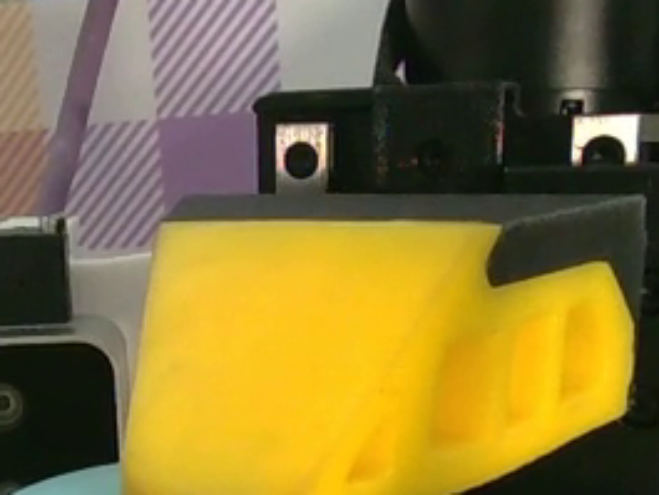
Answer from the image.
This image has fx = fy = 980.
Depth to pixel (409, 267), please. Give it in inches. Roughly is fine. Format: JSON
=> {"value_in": 3}
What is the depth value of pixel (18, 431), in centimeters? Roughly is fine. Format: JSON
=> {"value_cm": 16}
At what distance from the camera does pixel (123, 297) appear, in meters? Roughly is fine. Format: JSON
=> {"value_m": 0.17}
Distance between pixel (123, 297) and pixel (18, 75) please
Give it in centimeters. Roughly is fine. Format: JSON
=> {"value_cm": 57}
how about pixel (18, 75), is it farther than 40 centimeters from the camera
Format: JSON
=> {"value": true}
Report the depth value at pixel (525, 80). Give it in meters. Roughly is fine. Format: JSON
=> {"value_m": 0.21}
